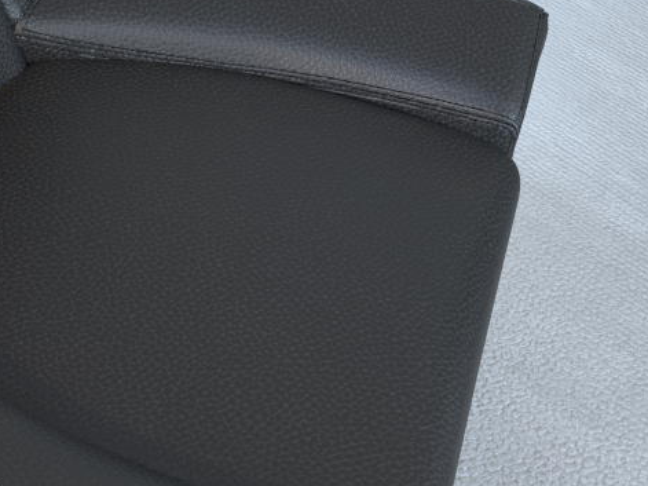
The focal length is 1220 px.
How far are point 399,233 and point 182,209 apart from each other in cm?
20

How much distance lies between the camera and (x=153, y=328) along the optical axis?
39.4 inches

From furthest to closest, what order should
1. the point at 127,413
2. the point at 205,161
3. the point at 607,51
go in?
the point at 607,51, the point at 205,161, the point at 127,413

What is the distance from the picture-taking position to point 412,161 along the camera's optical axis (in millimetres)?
1200

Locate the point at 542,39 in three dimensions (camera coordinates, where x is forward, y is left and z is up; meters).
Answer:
(1.28, -0.23, 0.21)

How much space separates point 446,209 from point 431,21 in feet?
0.75

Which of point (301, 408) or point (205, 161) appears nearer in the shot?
point (301, 408)

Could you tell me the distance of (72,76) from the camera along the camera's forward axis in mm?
1230

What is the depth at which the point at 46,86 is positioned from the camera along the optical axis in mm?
1217

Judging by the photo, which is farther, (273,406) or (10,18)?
(10,18)

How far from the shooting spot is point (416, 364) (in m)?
1.02

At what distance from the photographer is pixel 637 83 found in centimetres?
200

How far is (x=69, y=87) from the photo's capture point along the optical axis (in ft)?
3.99

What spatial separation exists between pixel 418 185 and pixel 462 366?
0.21 m

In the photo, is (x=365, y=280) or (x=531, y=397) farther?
(x=531, y=397)

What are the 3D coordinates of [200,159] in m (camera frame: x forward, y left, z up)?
(1.15, 0.12, 0.08)

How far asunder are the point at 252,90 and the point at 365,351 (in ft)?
1.15

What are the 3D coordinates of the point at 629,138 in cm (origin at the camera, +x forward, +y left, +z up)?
(190, -47, 16)

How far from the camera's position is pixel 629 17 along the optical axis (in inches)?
84.3

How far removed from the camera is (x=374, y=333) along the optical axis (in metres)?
1.03

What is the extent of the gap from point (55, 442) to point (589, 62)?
1394 millimetres

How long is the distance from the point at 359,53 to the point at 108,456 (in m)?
0.56

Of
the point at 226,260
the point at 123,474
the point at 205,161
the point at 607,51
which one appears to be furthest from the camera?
the point at 607,51
